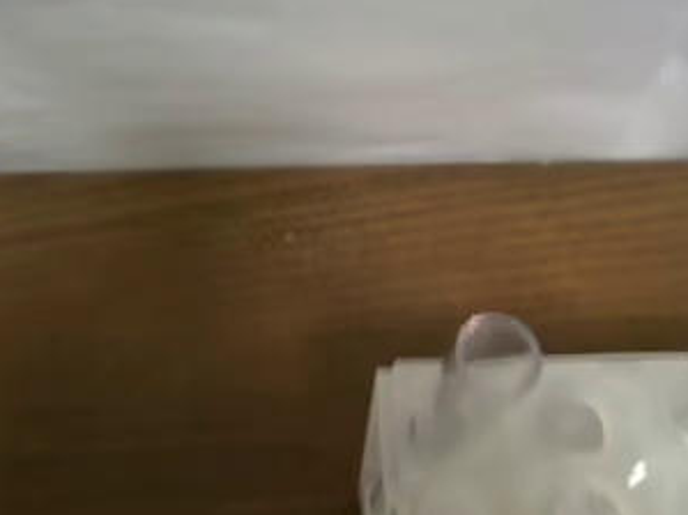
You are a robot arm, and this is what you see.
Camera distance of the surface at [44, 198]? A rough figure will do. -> The depth is 0.32 m.
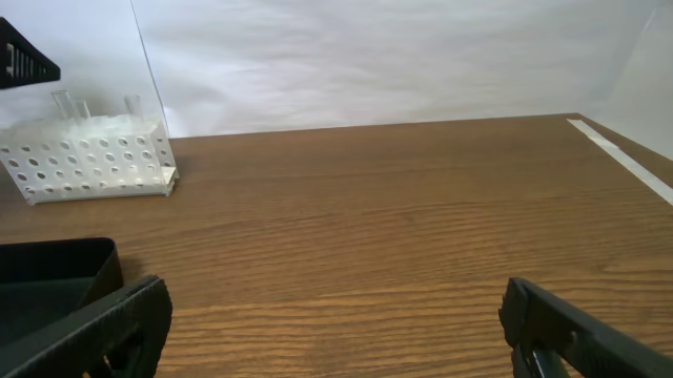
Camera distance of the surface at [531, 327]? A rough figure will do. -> The depth is 0.08 m.
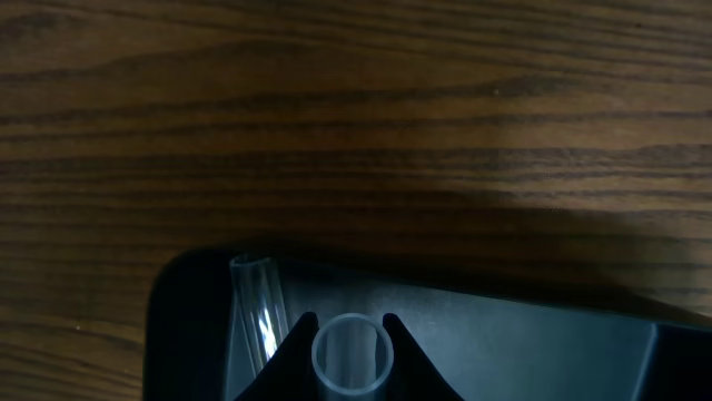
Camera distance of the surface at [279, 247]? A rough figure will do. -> The depth is 0.14 m.
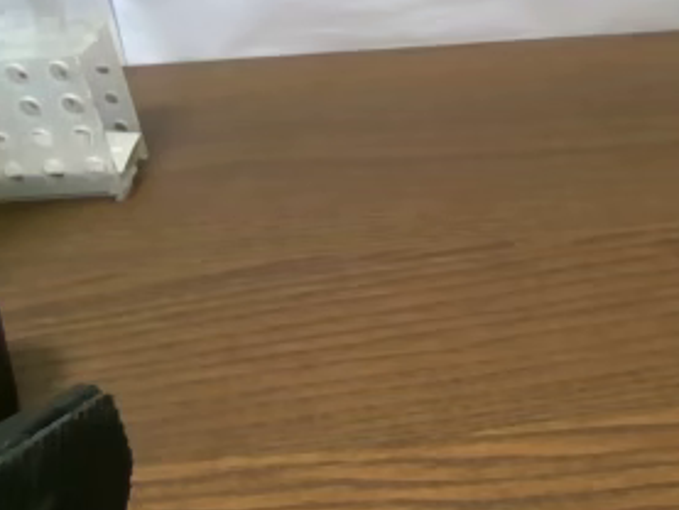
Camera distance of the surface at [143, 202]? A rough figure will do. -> The depth is 0.49 m.
